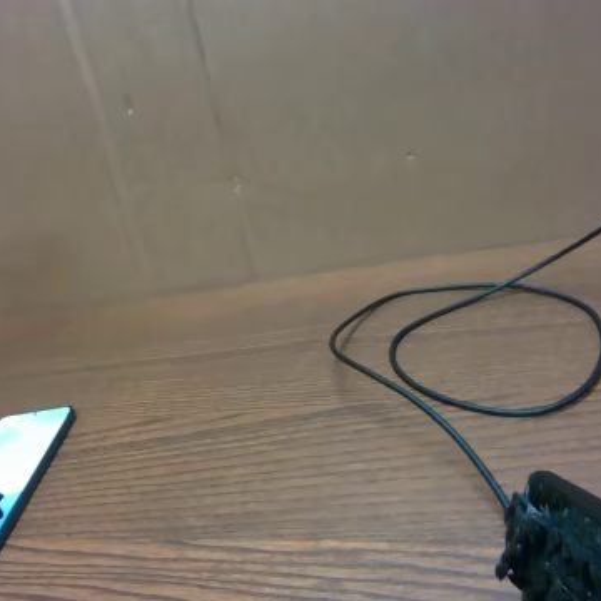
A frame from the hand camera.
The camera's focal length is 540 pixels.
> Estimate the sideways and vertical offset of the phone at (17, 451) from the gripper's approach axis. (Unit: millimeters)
Left: 195 mm; down: 220 mm
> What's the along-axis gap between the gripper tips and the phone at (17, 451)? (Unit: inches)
11 in
